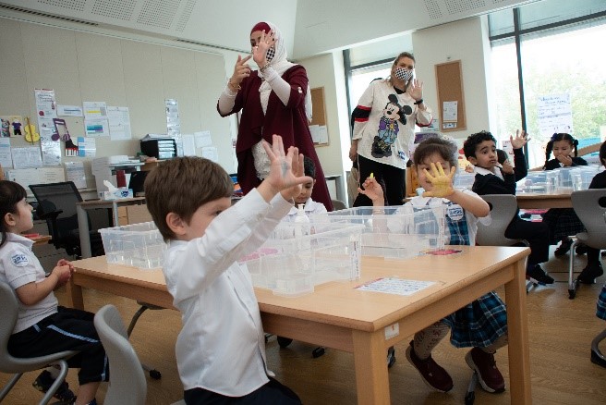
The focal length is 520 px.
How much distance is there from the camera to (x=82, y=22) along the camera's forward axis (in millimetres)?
5918

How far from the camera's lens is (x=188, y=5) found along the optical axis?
6.63 m

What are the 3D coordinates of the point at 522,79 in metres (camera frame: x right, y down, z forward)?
(3.01, -1.69, 7.06)

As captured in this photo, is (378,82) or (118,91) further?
(118,91)

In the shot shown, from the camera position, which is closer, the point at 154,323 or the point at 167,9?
the point at 154,323

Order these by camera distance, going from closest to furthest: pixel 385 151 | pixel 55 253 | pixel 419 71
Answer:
pixel 385 151
pixel 55 253
pixel 419 71

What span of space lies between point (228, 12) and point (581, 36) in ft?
15.3

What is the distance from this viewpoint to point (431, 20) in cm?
708

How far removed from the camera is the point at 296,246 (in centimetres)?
142

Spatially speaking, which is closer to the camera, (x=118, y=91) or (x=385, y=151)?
(x=385, y=151)

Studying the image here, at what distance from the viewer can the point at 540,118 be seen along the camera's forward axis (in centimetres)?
702

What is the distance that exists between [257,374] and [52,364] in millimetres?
956

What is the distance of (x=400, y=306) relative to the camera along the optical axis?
1103 millimetres

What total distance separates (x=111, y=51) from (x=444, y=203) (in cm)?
546

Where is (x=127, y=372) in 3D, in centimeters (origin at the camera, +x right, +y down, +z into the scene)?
(-36, 35, 106)

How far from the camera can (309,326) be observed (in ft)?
3.91

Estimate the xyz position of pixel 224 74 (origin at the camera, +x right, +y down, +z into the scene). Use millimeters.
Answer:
(-1168, -1891, 7617)

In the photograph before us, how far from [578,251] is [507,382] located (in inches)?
107

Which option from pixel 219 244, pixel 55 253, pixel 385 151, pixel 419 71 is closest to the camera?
pixel 219 244

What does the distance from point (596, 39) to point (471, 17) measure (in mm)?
1563

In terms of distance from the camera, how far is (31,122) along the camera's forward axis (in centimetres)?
552

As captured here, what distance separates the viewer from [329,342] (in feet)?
3.75

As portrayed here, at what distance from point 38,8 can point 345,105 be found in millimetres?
4788
